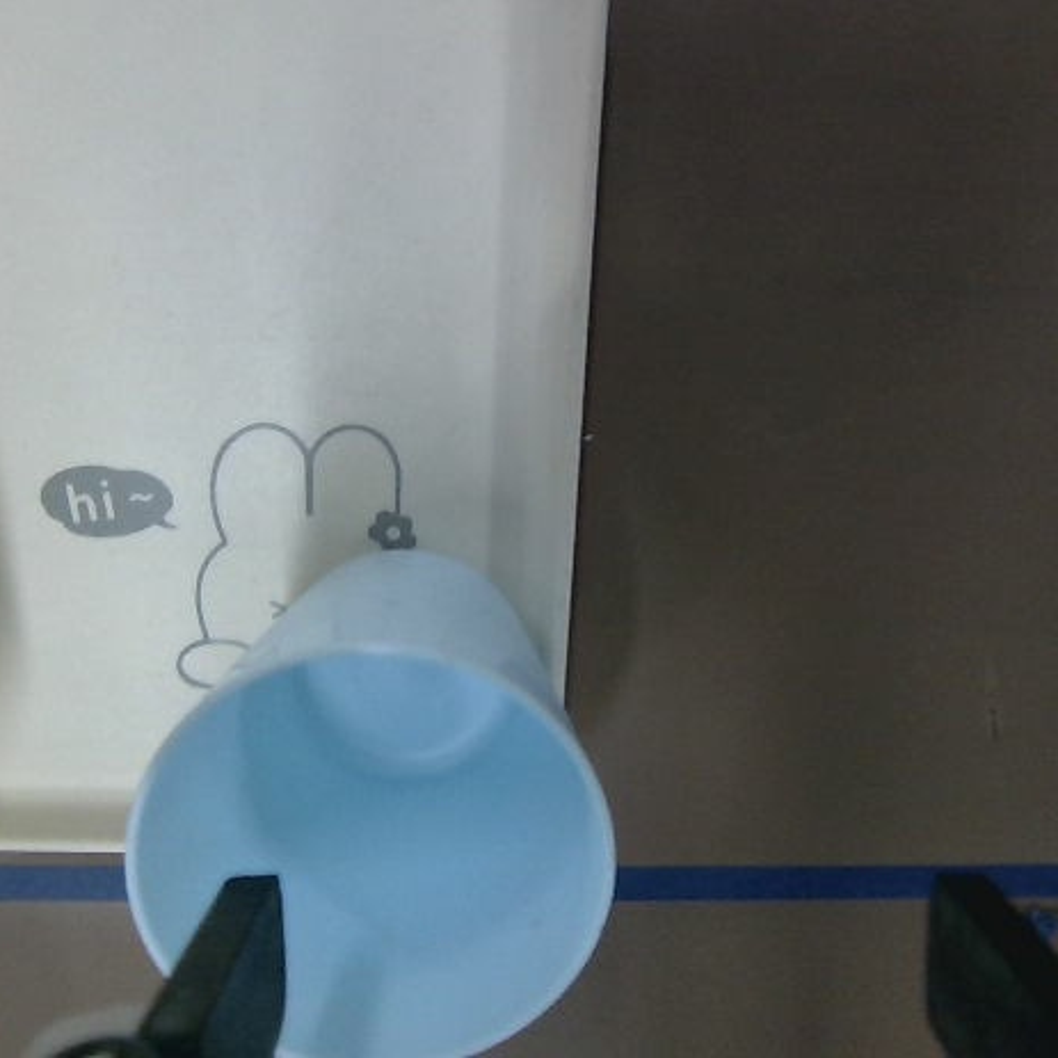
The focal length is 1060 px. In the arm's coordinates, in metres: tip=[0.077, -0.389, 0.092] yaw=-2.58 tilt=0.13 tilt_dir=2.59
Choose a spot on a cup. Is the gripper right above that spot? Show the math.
Cup: at (382, 759)
Going straight down, the gripper lands at: (606, 851)
Gap right in the picture ≈ -0.043 m
Gap up in the picture ≈ -0.020 m, after correcting for the viewing angle (in raw pixels, the point is above the landing spot)
Picture right, in the arm's axes = (cos(yaw), sin(yaw)) = (cos(-2.58), sin(-2.58)) = (-0.846, -0.533)
Picture up, in the arm's axes = (-sin(yaw), cos(yaw)) = (0.533, -0.846)
Move = gap right × picture right + gap up × picture up = -0.043 × (-0.846, -0.533) + (-0.020) × (0.533, -0.846) = (0.026, 0.040) m
Goal = tip + move = (0.077, -0.389) + (0.026, 0.040) = (0.103, -0.349) m
Length of the move = √(0.026² + 0.040²) = 0.048 m
Lined up (within 0.02 m)? 0.048 ≥ 0.02, so no
